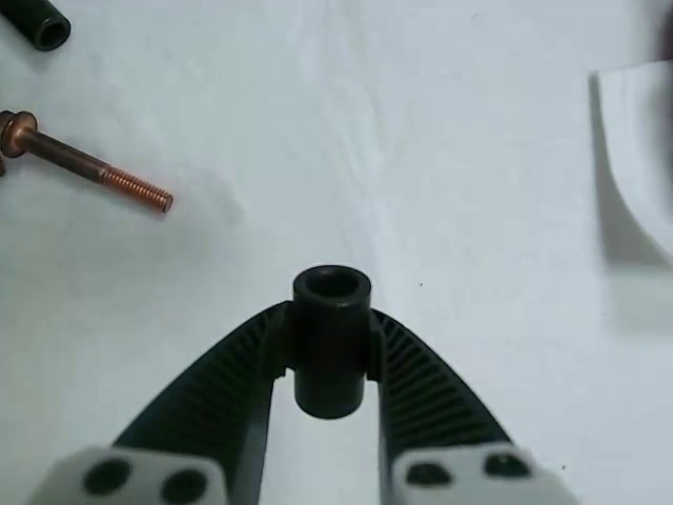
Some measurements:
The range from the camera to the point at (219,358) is 10.9 centimeters.
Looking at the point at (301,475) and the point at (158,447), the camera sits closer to the point at (158,447).
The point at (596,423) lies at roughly 22.3 centimeters from the camera.
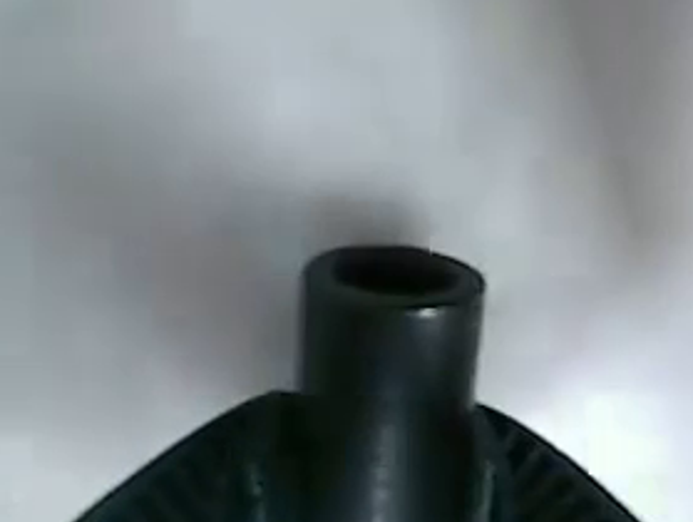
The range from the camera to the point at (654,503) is 13.0 centimeters.
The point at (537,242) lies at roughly 11.8 centimeters from the camera.
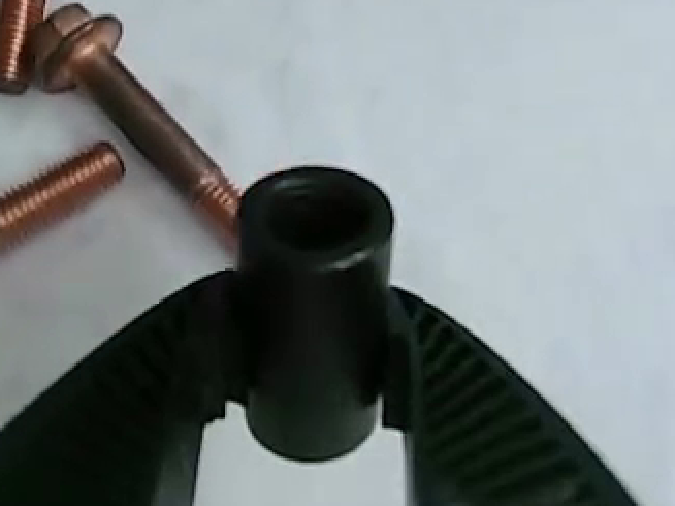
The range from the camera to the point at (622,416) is 19.3 centimeters.
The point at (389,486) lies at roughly 18.2 centimeters from the camera.
